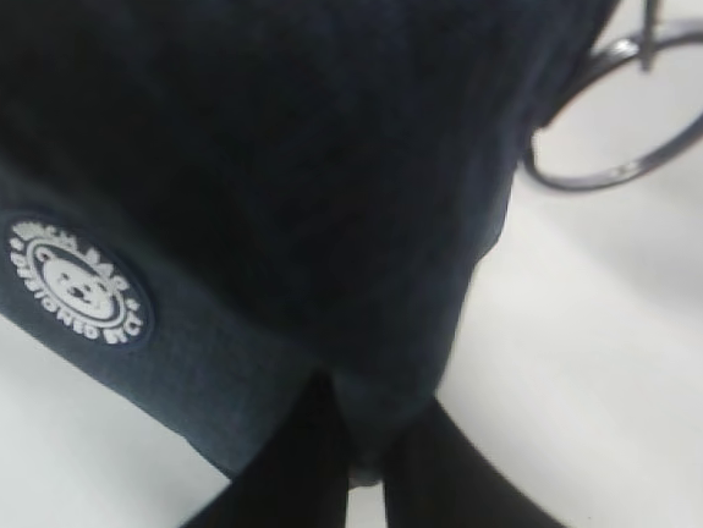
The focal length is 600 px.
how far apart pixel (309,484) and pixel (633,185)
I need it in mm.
208 mm
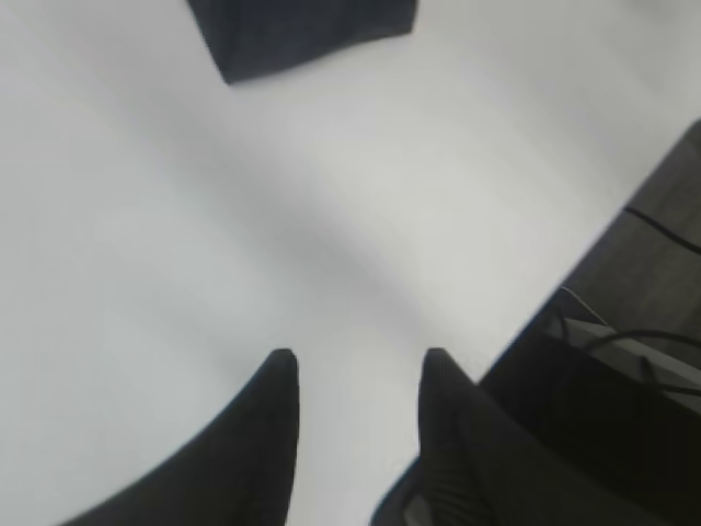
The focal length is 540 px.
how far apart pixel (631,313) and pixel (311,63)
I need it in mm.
1004 mm
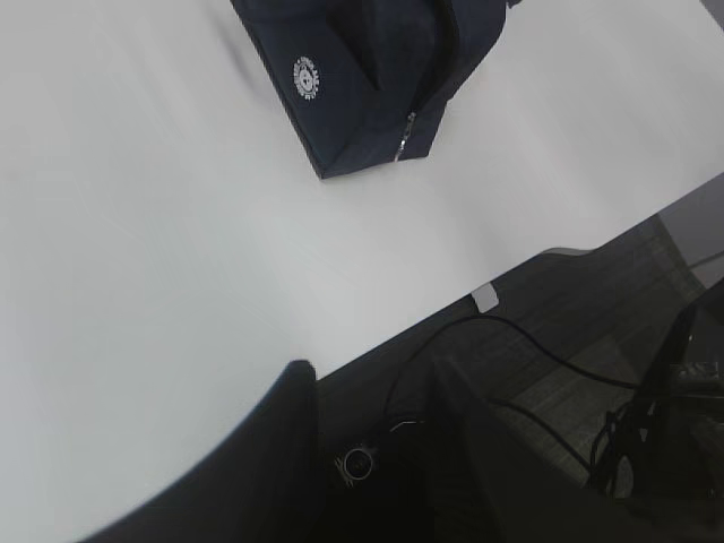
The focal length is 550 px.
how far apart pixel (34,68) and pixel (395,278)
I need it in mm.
351 mm
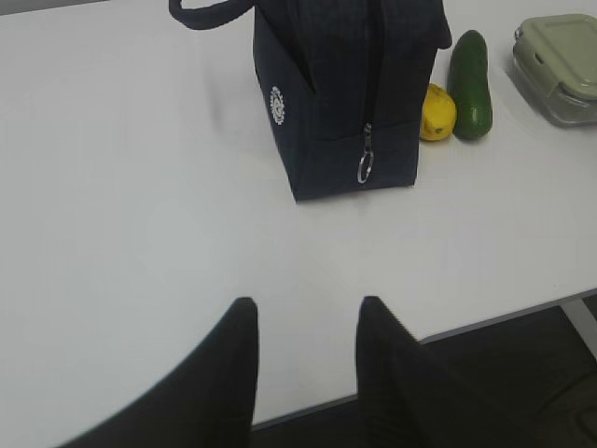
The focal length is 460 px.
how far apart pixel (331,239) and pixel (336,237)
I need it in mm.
5 mm
